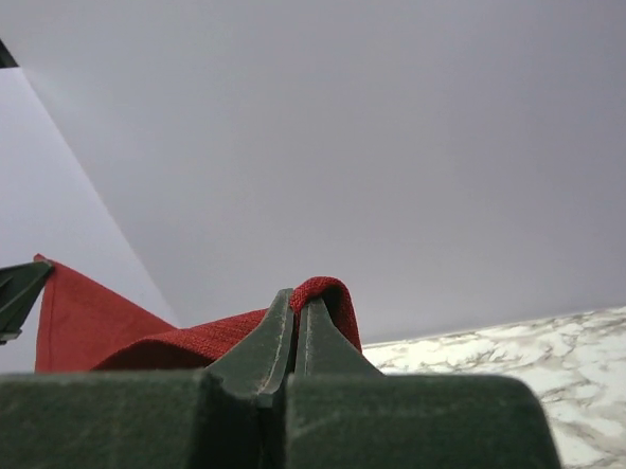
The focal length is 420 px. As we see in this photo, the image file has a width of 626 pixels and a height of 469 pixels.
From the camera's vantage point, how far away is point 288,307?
124 mm

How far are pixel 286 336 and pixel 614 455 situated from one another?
0.66 m

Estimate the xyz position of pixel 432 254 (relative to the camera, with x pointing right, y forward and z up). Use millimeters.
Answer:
(252, 873, -43)

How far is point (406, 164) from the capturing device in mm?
813

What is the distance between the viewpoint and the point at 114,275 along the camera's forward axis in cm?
107.3

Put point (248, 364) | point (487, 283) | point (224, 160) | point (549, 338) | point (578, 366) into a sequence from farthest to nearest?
point (224, 160) > point (487, 283) > point (549, 338) > point (578, 366) > point (248, 364)

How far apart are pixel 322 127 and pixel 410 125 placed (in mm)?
173

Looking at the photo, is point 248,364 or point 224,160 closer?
point 248,364

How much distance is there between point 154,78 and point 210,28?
0.18 meters

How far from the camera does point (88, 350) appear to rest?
0.36m

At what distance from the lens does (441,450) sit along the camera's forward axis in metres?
0.03

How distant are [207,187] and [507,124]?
65.1 centimetres

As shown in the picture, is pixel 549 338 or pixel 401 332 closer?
pixel 549 338

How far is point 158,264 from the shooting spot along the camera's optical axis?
114.0 centimetres

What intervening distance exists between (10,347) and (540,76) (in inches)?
43.38

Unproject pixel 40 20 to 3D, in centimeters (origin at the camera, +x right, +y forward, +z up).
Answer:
(-60.7, 93.7, 47.7)

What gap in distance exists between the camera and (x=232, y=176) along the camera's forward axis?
3.110ft

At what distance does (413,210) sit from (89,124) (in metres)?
0.80

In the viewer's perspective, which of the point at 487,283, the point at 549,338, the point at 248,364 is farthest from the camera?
the point at 487,283

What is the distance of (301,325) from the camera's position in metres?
0.11

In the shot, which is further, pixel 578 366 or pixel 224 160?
pixel 224 160

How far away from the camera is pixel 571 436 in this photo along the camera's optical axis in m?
0.59

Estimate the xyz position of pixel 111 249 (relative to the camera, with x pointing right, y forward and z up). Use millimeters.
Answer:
(-525, 1085, -39)
